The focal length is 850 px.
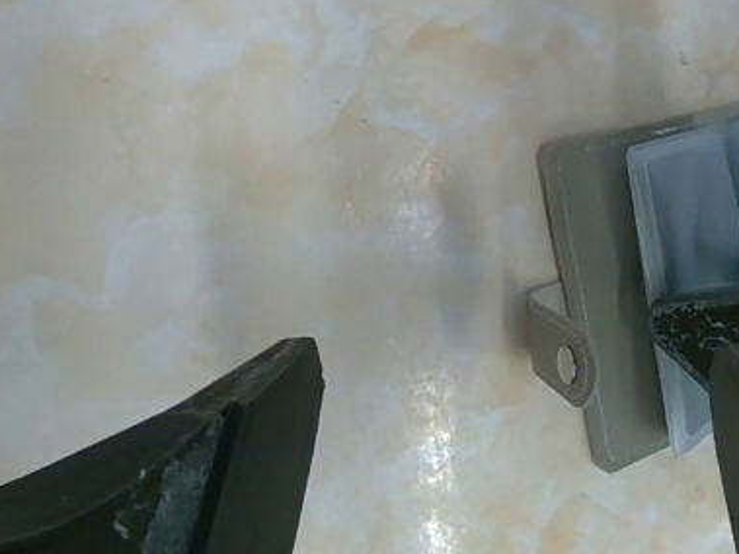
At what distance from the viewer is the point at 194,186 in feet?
0.706

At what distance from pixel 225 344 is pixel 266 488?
0.101 meters

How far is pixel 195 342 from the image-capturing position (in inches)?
8.60

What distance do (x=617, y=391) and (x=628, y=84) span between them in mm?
96

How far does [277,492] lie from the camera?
129 millimetres

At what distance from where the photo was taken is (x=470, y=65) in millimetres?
237

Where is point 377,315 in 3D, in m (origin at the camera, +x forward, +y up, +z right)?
(0.233, -0.010, 0.003)

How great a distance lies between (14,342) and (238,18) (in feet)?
0.303

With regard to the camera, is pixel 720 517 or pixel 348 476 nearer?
pixel 348 476

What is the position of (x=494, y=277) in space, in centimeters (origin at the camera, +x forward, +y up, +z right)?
(24.4, 0.0, 3.7)

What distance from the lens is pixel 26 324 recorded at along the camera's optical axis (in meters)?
0.206

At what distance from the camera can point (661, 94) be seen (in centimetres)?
25.9

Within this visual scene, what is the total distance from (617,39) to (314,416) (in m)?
0.164

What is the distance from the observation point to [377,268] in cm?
23.2

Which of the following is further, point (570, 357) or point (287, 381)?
point (570, 357)

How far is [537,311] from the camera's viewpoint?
0.244m

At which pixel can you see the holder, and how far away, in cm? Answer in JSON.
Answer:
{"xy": [601, 315], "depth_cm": 25.1}
